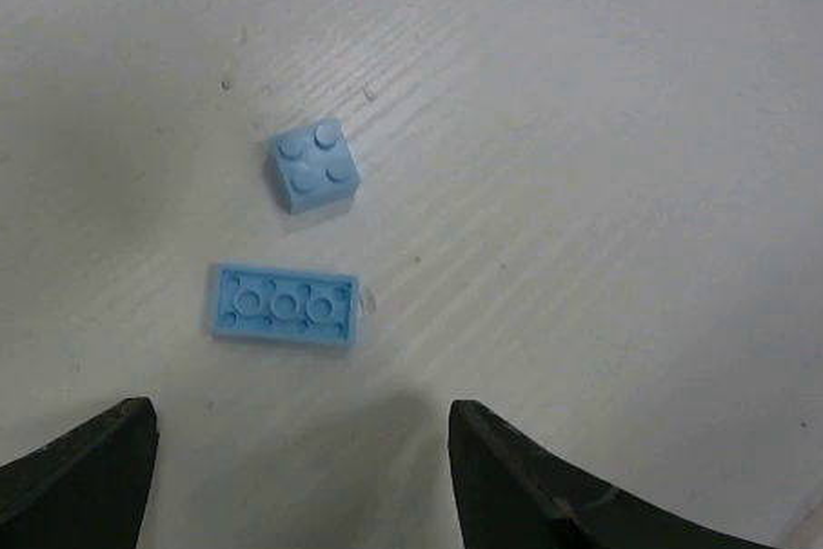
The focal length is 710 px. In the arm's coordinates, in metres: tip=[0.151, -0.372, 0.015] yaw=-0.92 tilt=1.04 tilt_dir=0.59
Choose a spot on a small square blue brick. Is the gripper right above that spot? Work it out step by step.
Small square blue brick: at (311, 155)
Where the gripper would land: (308, 418)
Offset right in the picture ≈ 0.000 m
Offset up in the picture ≈ 0.056 m
Picture right, in the arm's axes = (cos(yaw), sin(yaw)) = (cos(-0.92), sin(-0.92)) = (0.606, -0.796)
Picture up, in the arm's axes = (-sin(yaw), cos(yaw)) = (0.796, 0.606)
Move = offset right × picture right + offset up × picture up = 0.000 × (0.606, -0.796) + 0.056 × (0.796, 0.606) = (0.045, 0.034) m
New position = tip + move = (0.151, -0.372) + (0.045, 0.034) = (0.196, -0.338) m
Distance to move = √(0.045² + 0.034²) = 0.056 m
Lined up (within 0.02 m)? 0.056 ≥ 0.02, so no
